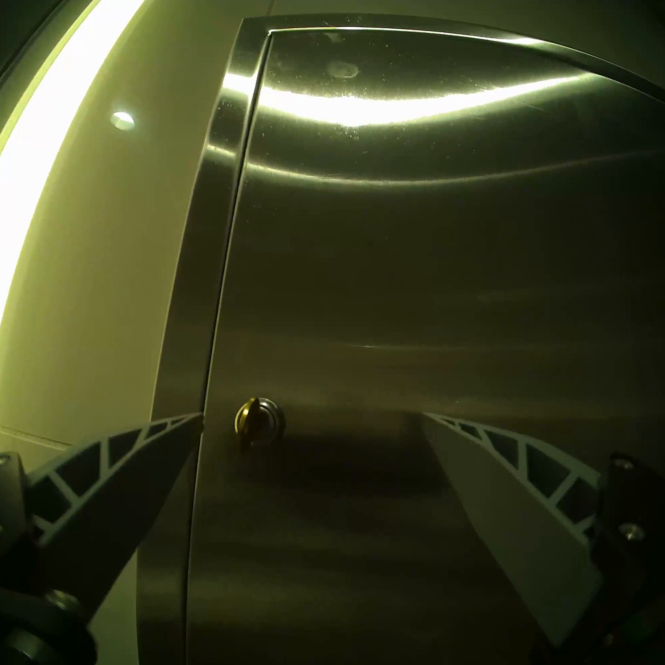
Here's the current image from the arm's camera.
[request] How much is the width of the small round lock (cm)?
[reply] 2.2 cm
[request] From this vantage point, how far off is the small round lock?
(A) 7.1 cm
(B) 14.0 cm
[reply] B
